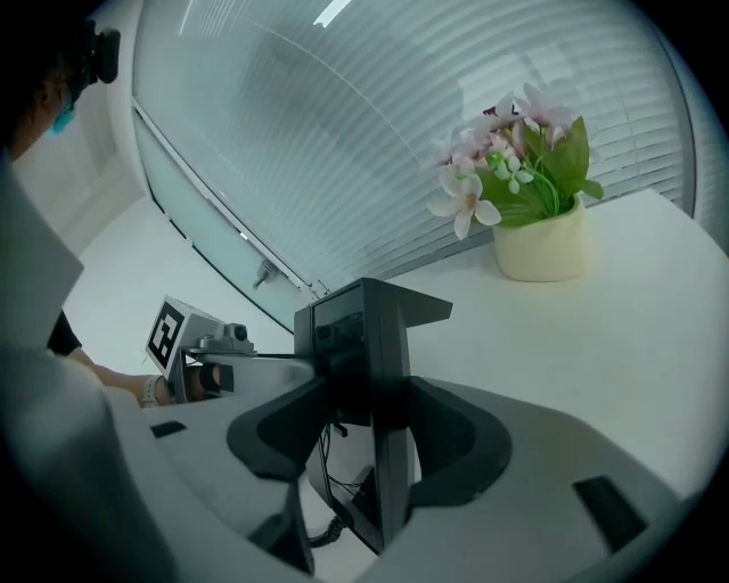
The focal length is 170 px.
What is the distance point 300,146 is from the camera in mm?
284

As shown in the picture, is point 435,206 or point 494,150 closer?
point 494,150

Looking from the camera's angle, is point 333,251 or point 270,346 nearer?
point 333,251

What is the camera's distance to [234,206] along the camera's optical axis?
482 mm

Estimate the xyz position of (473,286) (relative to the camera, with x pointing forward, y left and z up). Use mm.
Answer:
(237, -164, 7)

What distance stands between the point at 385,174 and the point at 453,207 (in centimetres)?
19.6

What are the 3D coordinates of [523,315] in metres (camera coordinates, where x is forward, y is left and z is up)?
(0.153, -0.178, -0.028)

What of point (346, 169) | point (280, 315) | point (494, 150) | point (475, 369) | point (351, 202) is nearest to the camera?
point (494, 150)

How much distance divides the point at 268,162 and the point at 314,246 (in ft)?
0.86

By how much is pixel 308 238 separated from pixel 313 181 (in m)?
0.18

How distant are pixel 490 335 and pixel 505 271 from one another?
87 millimetres

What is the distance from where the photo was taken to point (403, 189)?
0.29 m

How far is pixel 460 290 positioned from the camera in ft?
0.82

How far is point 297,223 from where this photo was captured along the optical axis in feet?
1.49

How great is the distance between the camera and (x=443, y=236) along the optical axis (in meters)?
0.33

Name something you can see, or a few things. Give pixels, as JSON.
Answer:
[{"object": "black cord", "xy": [330, 531]}, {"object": "telephone", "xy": [365, 342]}]

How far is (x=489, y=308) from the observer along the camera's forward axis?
194mm

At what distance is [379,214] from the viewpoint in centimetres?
34.8
